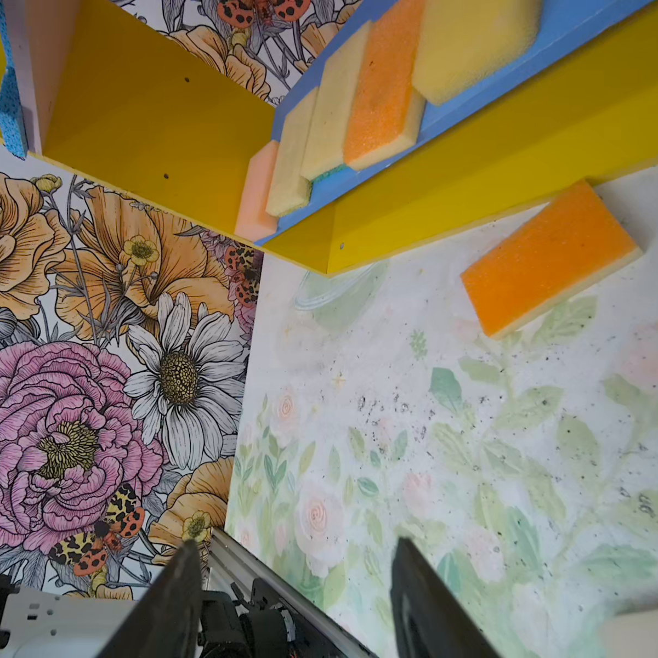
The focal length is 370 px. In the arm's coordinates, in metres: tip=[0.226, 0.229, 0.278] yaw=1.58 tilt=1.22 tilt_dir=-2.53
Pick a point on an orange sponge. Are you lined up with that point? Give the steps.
Orange sponge: pixel (387, 103)
Spot straight below the gripper: (651, 535)
Offset right in the picture: about -0.022 m
Offset up in the picture: about 0.278 m
Picture right, in the arm's axes = (cos(yaw), sin(yaw)) = (cos(1.58), sin(1.58)) = (-0.009, 1.000)
Picture up, in the arm's axes = (-sin(yaw), cos(yaw)) = (-1.000, -0.009)
Move = offset right * picture right + offset up * picture up = -0.022 * (-0.009, 1.000) + 0.278 * (-1.000, -0.009) = (-0.278, -0.025) m
New position = tip + move = (0.226, 0.229) + (-0.278, -0.025) = (-0.052, 0.204) m
Distance to move = sqrt((-0.278)^2 + (-0.025)^2) = 0.279 m
Lined up (within 0.02 m)? 0.279 >= 0.02, so no
